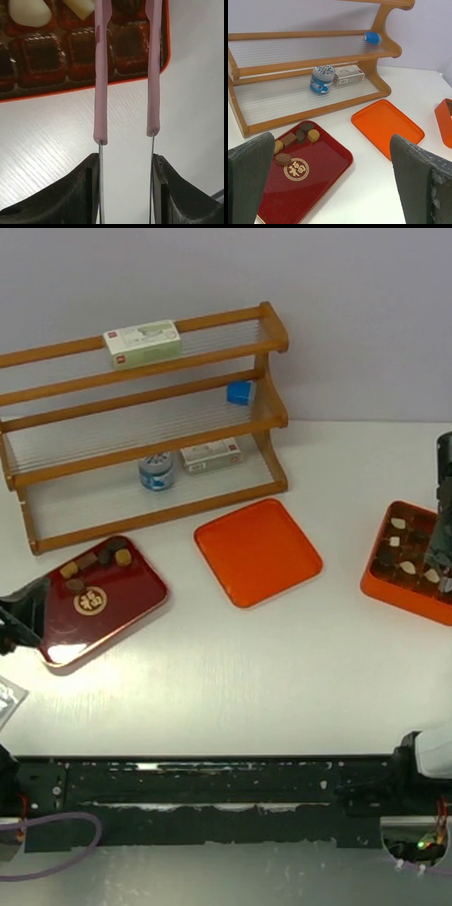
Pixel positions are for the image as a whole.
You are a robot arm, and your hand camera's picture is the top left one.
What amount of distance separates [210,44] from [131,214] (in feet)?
0.799

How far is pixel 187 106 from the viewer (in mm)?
328

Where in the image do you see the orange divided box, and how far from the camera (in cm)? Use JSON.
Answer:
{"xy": [22, 95], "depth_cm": 23.9}

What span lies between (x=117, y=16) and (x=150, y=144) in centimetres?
16.1

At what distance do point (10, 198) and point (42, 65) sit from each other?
179 millimetres

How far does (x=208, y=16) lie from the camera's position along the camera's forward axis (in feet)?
0.965

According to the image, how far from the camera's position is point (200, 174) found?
1.202 feet

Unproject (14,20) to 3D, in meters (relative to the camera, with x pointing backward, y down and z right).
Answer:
(-0.236, -0.074, -0.079)

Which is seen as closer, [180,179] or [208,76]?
[180,179]

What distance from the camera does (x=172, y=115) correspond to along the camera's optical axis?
0.330 metres

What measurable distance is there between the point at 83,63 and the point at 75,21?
0.037 meters

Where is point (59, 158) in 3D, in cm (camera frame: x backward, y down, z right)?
(-32.8, 5.5, -6.0)

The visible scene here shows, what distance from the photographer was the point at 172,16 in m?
0.289

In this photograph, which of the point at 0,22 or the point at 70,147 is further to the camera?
the point at 70,147

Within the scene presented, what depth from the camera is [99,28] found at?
0.517 feet

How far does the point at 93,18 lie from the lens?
25.5cm

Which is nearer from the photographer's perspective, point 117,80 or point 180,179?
point 180,179

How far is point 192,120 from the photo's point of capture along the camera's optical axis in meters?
0.335
